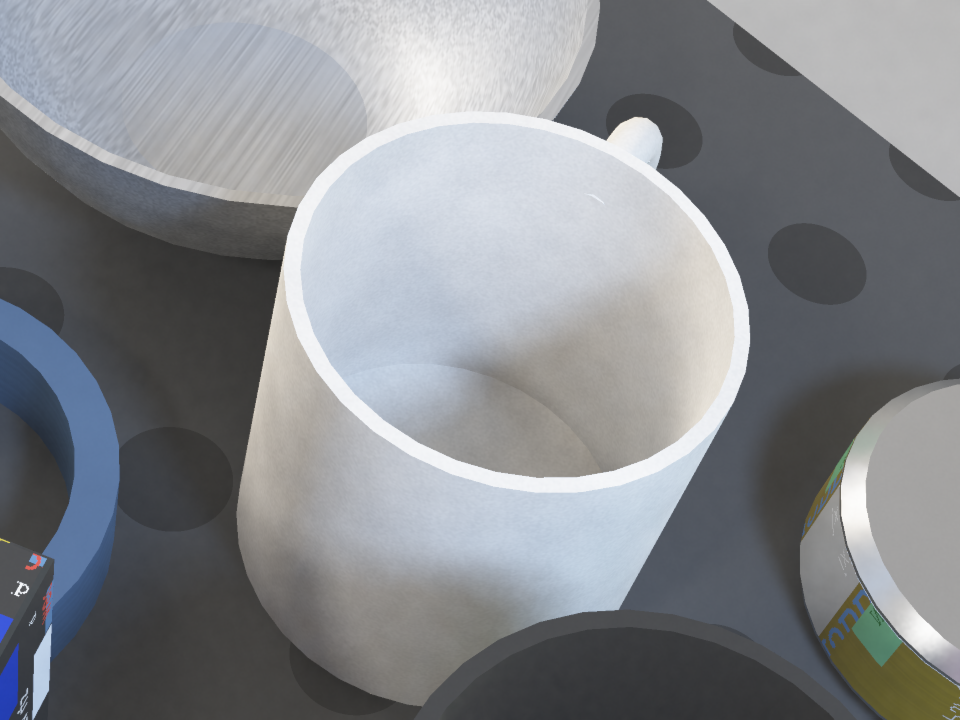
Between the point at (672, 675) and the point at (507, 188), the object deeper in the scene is the point at (507, 188).
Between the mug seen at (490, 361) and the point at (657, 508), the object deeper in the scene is the mug seen at (490, 361).
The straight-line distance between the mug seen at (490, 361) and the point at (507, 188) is 5.9 centimeters.
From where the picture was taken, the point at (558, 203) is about 38.6 centimeters away.
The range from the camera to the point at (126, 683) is 37.8 centimeters.
